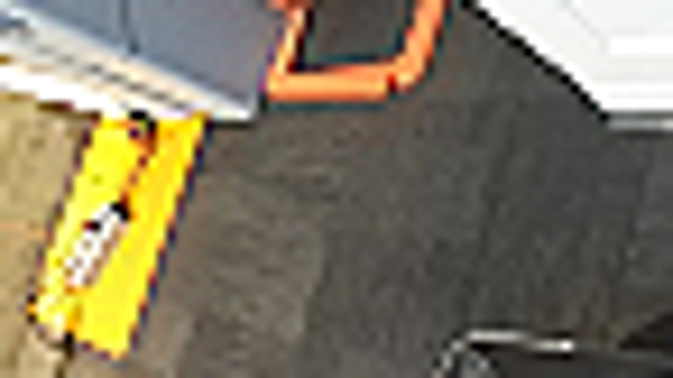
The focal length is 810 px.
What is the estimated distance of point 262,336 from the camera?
5.206ft

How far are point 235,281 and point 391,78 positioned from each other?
57.5 cm

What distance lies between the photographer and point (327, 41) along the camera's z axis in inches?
62.96

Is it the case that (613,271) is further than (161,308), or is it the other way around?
(161,308)

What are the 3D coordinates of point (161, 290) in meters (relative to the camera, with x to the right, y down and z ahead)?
(-0.404, 0.237, 1.926)

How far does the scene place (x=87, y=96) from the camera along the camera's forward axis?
6.495ft

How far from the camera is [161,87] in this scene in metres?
1.676

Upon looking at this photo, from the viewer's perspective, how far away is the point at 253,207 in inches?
69.39

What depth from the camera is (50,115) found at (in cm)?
269.7

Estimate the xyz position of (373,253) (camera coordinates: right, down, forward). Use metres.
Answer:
(0.068, 0.115, 1.432)

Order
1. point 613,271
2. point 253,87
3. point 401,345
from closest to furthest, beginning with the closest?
point 613,271 < point 401,345 < point 253,87

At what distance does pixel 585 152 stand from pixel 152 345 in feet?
3.702

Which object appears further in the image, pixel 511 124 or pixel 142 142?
pixel 142 142

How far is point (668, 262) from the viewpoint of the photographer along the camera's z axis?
1.020 m

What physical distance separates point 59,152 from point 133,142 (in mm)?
544

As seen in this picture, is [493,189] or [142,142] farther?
[142,142]

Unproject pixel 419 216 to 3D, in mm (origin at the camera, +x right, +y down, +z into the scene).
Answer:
(145, 48, 1379)

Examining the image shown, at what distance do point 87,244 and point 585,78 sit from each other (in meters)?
1.418

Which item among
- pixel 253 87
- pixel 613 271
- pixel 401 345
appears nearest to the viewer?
pixel 613 271

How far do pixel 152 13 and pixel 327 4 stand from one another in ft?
1.132

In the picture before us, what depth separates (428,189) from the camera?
138.0 cm

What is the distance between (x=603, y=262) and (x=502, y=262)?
0.576 ft

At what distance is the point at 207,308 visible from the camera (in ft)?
5.761
